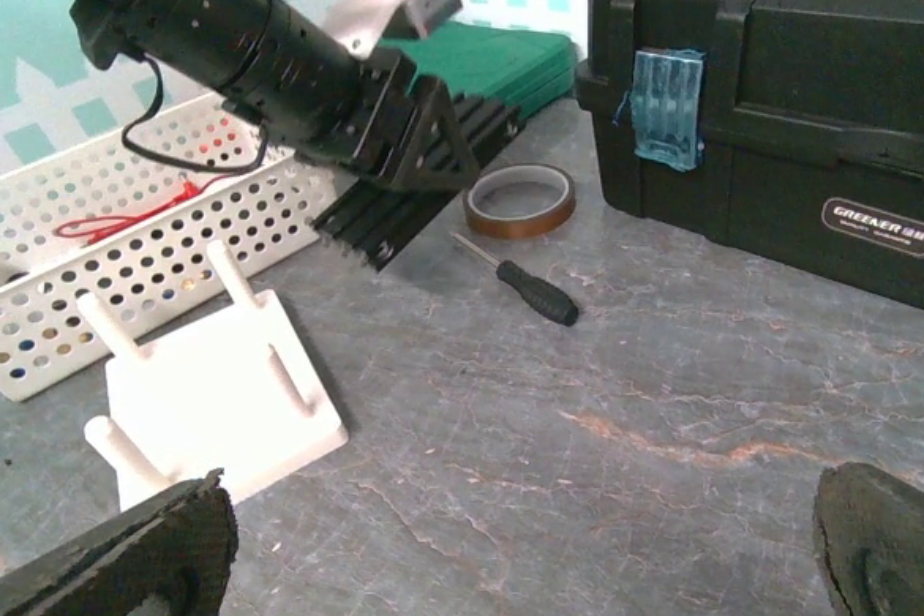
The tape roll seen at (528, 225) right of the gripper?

Yes

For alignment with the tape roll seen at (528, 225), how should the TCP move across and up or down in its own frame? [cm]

The gripper should go 1.3 centimetres right and 9.4 centimetres down.

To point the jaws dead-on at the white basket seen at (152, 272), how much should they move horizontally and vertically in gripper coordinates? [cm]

Go 25.7 centimetres left and 11.1 centimetres down.

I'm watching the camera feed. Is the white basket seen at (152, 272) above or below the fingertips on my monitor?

The white basket seen at (152, 272) appears above the fingertips in the picture.

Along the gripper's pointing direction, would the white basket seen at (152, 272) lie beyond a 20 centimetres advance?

Yes

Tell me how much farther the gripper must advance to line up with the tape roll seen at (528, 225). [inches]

Still 14.8 inches.

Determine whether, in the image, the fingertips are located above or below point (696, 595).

In the image, the fingertips are above point (696, 595).

